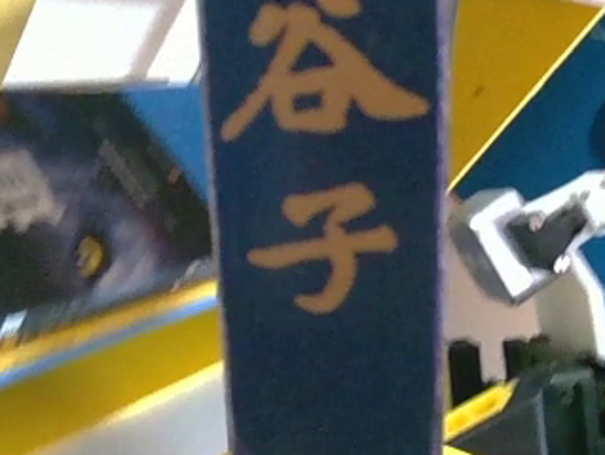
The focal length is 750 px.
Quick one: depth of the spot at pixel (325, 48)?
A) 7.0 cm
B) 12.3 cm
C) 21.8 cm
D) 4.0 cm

D) 4.0 cm

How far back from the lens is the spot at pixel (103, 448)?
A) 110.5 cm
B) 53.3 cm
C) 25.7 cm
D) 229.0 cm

B) 53.3 cm

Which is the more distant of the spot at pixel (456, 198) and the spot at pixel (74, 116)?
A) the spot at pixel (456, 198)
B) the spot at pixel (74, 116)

A) the spot at pixel (456, 198)

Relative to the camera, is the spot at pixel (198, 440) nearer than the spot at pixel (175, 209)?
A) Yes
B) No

B) No

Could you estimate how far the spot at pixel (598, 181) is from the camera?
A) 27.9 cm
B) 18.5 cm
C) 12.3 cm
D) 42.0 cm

A) 27.9 cm

